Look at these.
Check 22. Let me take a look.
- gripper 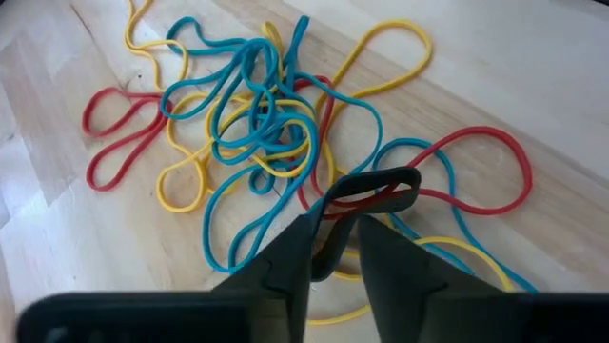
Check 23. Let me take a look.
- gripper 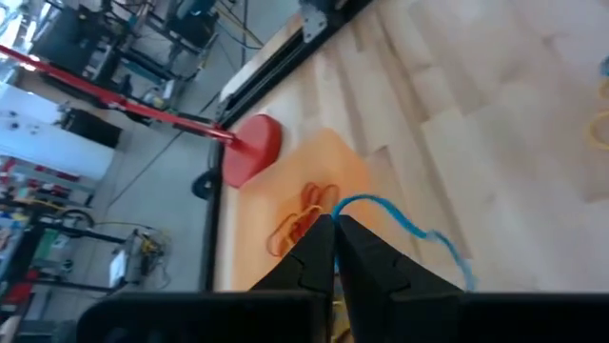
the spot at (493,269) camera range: 0.247 m
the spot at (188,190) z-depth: 2.939 m
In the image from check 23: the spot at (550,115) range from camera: 0.258 m
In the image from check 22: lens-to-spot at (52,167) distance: 0.216 m
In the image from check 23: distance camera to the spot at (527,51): 0.293 m
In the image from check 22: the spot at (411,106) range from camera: 0.137 m
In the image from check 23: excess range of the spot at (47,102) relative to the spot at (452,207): 4.368 m
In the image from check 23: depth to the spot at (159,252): 2.872 m
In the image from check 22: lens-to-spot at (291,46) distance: 0.166 m
